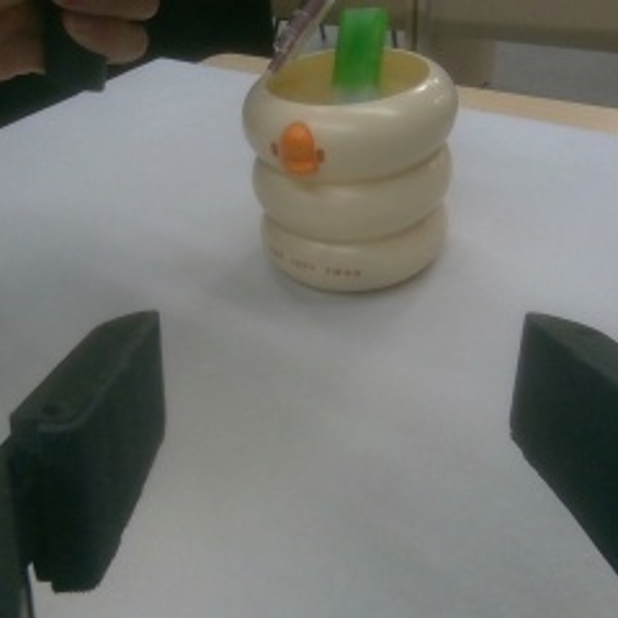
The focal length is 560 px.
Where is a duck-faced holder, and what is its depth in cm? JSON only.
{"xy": [354, 160], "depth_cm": 24.0}
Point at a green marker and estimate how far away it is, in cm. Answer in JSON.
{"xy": [361, 29], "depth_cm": 27.2}
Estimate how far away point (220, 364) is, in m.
0.27
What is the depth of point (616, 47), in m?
1.47
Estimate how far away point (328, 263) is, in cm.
27.7
